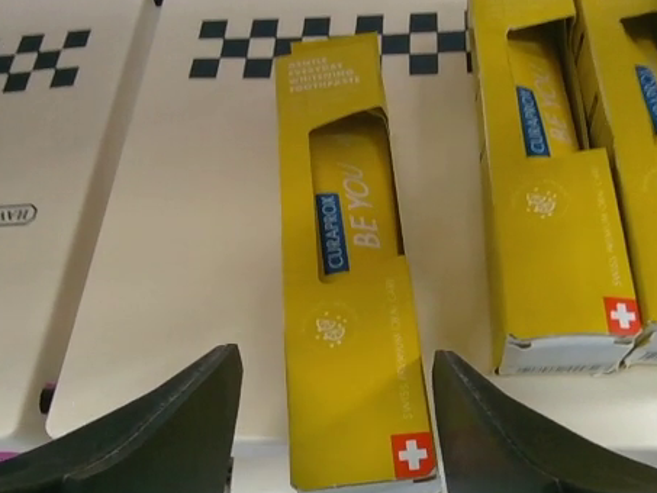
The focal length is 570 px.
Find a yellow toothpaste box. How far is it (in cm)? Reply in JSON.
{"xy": [361, 441], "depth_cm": 14.6}
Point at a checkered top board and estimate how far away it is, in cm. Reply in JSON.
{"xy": [184, 271], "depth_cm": 20.8}
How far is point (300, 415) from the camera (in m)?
0.15
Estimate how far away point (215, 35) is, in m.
0.26
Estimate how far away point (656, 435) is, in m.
0.17
